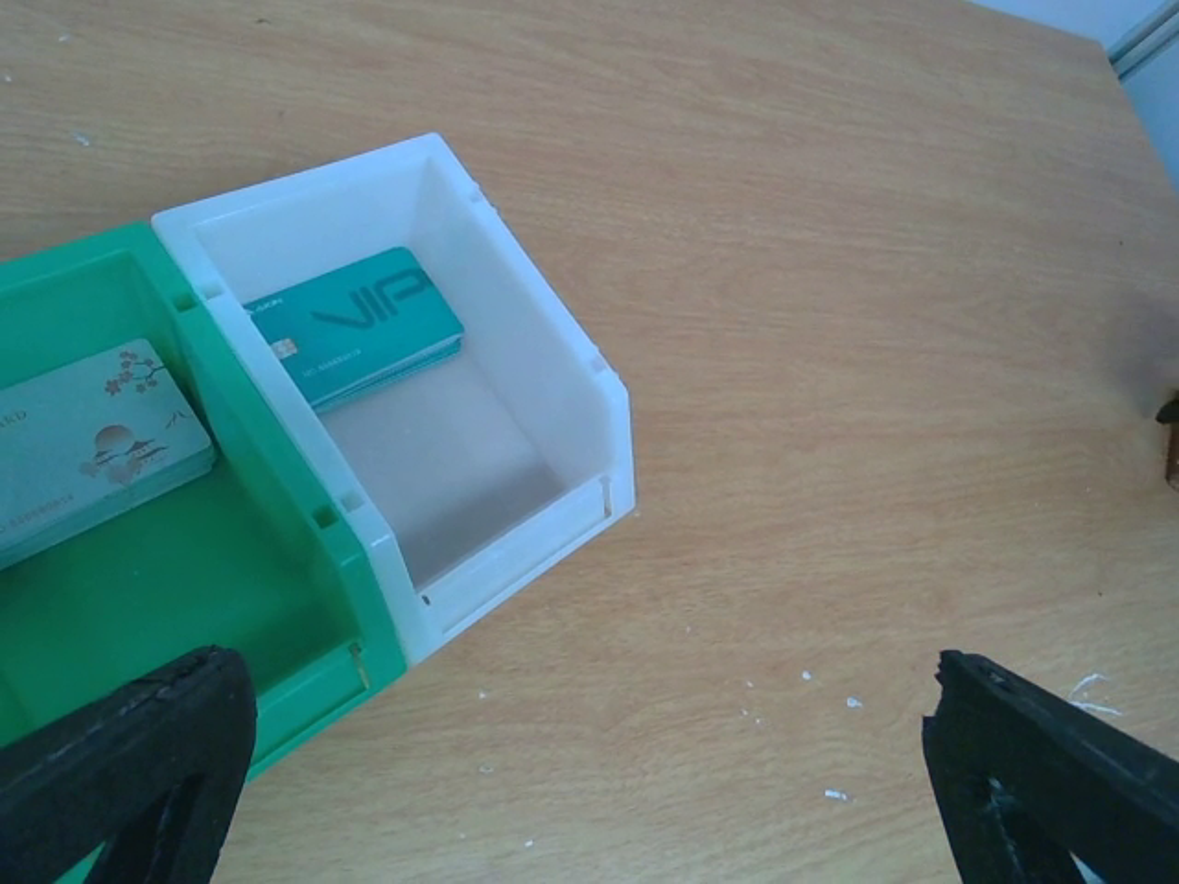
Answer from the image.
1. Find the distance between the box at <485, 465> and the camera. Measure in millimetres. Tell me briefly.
343 mm, roughly.
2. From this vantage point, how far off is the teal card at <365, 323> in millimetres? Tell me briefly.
Roughly 328 mm.
